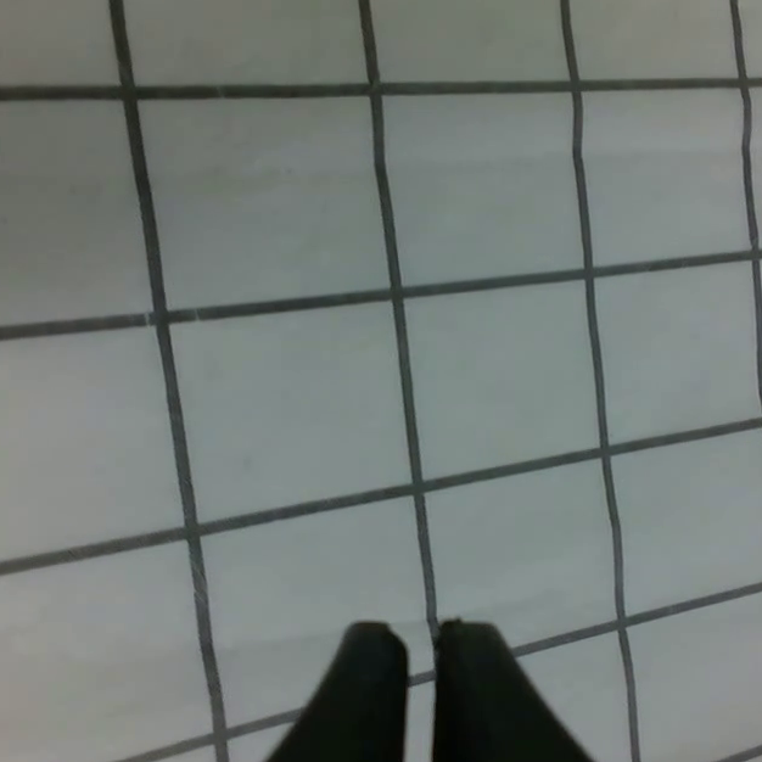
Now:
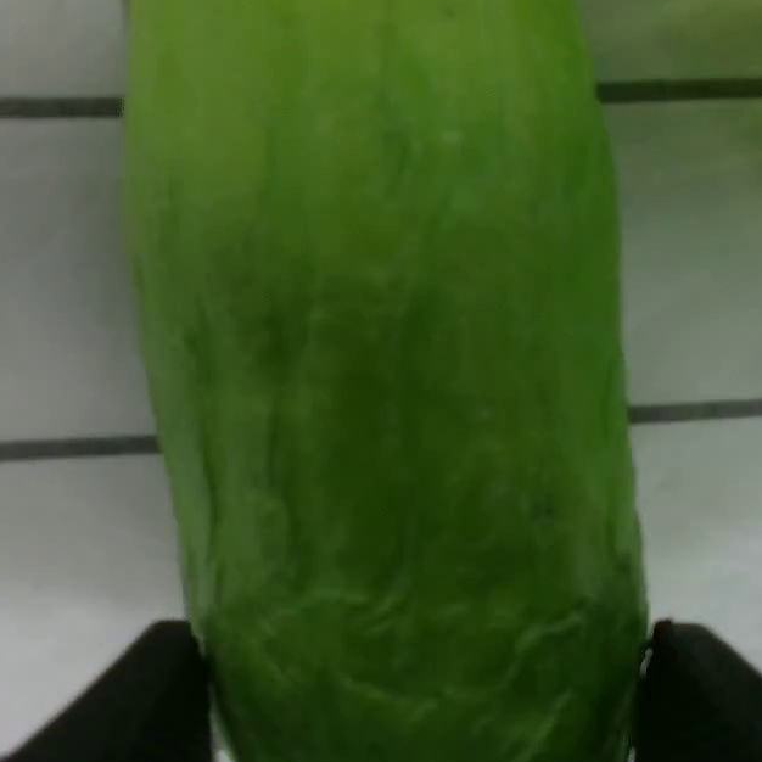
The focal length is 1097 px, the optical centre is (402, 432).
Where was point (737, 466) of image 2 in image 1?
out of view
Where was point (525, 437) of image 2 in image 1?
out of view
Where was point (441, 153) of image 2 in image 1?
out of view
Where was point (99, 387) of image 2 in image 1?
out of view
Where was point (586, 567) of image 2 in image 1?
out of view
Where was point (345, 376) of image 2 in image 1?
out of view
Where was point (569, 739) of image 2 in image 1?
out of view
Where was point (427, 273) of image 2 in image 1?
out of view
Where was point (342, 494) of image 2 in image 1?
out of view
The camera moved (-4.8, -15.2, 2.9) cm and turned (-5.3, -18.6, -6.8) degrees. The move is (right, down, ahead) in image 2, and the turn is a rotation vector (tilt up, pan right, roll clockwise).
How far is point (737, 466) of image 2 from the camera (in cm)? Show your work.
In image 1: out of view, so can't triangulate
Depth by eye ≈ 14.9 cm
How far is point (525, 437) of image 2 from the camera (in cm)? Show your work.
In image 1: out of view, so can't triangulate
Depth by eye ≈ 9.4 cm
